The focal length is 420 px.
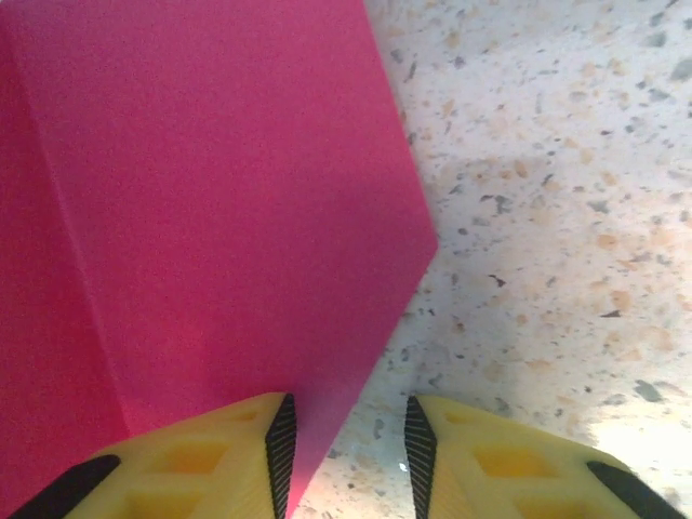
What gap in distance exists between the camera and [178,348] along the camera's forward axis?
0.10 m

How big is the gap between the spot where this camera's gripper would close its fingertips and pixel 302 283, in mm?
31

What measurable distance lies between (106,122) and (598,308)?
118 millimetres

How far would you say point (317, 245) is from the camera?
93mm

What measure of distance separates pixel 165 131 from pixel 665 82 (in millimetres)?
102

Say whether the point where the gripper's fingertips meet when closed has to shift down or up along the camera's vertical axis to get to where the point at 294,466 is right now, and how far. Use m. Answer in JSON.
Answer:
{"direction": "down", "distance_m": 0.017}

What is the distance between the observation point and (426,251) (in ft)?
0.29

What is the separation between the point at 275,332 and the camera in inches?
3.87

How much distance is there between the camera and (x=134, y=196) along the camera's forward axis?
10.3 cm

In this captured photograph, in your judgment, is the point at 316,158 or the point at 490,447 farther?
the point at 316,158

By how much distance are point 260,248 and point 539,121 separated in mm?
63

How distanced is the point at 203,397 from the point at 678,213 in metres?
0.11

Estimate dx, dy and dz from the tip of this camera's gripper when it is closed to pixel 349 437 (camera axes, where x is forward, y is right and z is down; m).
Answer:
(0.006, 0.000, 0.008)

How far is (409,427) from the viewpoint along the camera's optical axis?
9.1cm

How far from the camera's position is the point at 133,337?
0.351 feet

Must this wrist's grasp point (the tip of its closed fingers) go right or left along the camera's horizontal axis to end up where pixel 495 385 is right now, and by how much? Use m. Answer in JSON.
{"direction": "right", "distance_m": 0.030}

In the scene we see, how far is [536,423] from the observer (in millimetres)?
86

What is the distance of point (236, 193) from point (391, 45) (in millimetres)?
46

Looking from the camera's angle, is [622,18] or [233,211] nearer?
[622,18]

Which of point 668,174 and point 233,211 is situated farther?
point 233,211

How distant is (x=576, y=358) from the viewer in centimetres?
8.2

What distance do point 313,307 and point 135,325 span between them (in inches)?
1.88

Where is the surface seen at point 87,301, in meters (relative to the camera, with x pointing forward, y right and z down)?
(0.108, -0.067, 0.011)

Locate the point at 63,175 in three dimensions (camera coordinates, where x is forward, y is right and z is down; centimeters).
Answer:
(10.8, -7.3, -2.1)

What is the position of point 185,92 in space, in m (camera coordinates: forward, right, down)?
(0.096, -0.037, -0.038)
